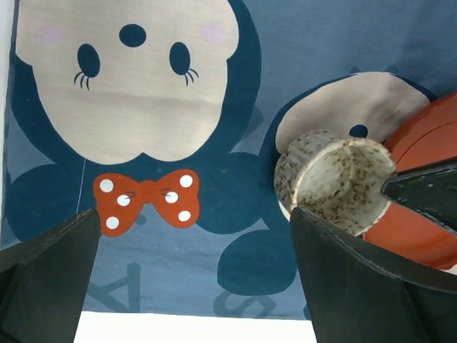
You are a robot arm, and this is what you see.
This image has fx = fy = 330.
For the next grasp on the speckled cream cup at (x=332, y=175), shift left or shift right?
Right.
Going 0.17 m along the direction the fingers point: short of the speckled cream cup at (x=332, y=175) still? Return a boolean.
False
